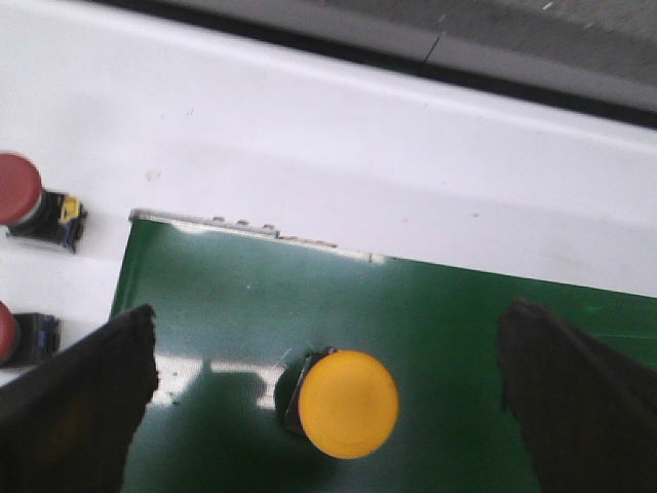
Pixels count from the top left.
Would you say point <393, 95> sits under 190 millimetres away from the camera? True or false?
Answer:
false
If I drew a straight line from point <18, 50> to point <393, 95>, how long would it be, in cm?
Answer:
~26.8 centimetres
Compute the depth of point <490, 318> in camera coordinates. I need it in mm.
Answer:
~279 millimetres
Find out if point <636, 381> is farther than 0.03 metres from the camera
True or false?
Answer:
true
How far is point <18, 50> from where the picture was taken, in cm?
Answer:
~35.0 centimetres
